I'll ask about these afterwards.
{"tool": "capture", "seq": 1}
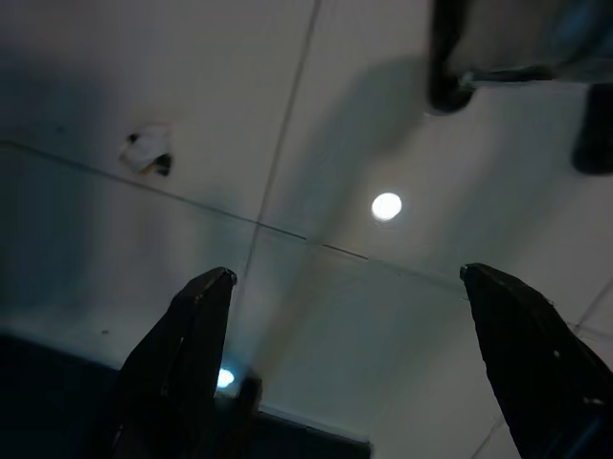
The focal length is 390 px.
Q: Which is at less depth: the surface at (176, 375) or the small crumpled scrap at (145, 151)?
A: The surface at (176, 375)
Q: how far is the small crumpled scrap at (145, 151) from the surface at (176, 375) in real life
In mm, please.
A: 630 mm
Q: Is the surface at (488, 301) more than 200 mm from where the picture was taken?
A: No
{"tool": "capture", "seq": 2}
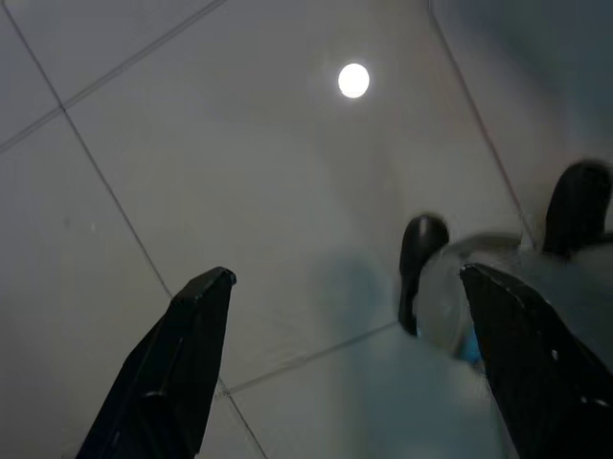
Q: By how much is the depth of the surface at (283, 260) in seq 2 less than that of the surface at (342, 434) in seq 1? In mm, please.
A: 220 mm
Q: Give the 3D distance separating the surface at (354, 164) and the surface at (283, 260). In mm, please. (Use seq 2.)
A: 192 mm
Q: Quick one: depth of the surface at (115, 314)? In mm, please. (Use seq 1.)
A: 828 mm
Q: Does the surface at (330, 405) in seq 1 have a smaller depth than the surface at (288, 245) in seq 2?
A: No
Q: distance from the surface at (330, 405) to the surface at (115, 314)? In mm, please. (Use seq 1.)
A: 501 mm
